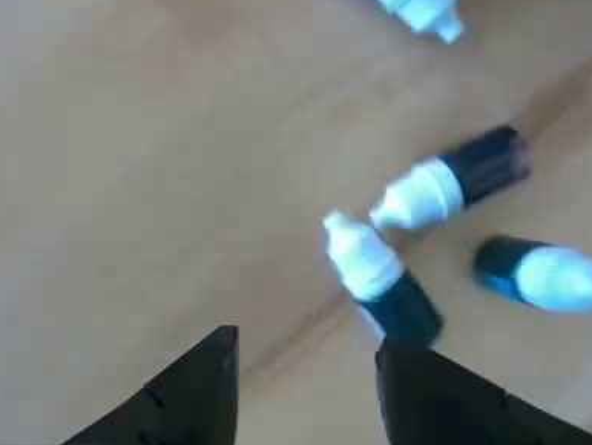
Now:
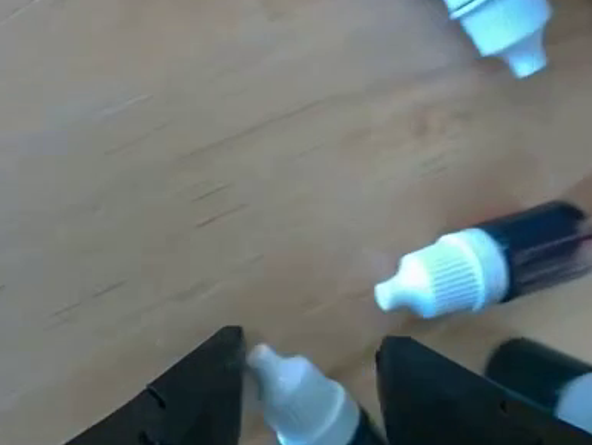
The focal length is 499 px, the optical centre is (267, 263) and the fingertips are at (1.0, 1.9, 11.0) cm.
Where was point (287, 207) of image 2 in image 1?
[297, 169]
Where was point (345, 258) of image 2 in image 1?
[345, 196]
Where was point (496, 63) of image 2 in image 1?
[431, 37]
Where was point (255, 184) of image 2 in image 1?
[272, 159]
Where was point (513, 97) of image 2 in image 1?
[451, 57]
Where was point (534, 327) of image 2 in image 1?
[501, 224]
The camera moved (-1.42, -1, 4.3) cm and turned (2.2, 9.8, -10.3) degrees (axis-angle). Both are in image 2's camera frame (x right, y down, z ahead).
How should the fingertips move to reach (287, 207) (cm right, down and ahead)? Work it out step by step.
In image 1: (297, 169)
Lens distortion: small
With the camera's turn undone = (297, 169) rotated by (-2.2, -9.8, 10.3) degrees = (227, 188)
Disparity in x = 227 − 287 = -60 px
Pixels from centre = 227 − 267 = -40 px
Depth = (focal length × move right − pixels from centre × move ahead) / disparity = (499 × (-1.42) − (-40) × 4.3) / (-60) = (-708.58 − (-172)) / (-60) = -536.58 / (-60) = 8.9 cm
Right of the camera = (x − centre x) × depth / focal length = (287 − 267) × 8.9 / 499 = 0.4 cm
Down from the camera = (y − centre y) × depth / focal length = (207 − 263) × 8.9 / 499 = -1.0 cm
Offset = (right, down, depth) − fingertips = (0.4, -1.0, 8.9) − (1.0, 1.9, 11.0) = (-0.6, -2.9, -2.1) cm
Between the fingers? no
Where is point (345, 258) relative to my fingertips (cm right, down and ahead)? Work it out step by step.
In image 1: (345, 196)
Lens distortion: small
With the camera's turn undone = (345, 196) rotated by (-2.2, -9.8, 10.3) degrees = (268, 223)
Disparity in x = 268 − 345 = -77 px
Pixels from centre = 268 − 267 = 1 px
Depth = (focal length × move right − pixels from centre × move ahead) / disparity = (499 × (-1.42) − 1 × 4.3) / (-77) = (-708.58 − 4.3) / (-77) = -712.88 / (-77) = 9.3 cm
Right of the camera = (x − centre x) × depth / focal length = (345 − 267) × 9.3 / 499 = 1.5 cm
Down from the camera = (y − centre y) × depth / focal length = (258 − 263) × 9.3 / 499 = -0.1 cm
Offset = (right, down, depth) − fingertips = (1.5, -0.1, 9.3) − (1.0, 1.9, 11.0) = (0.5, -2.0, -1.7) cm
Between the fingers? no
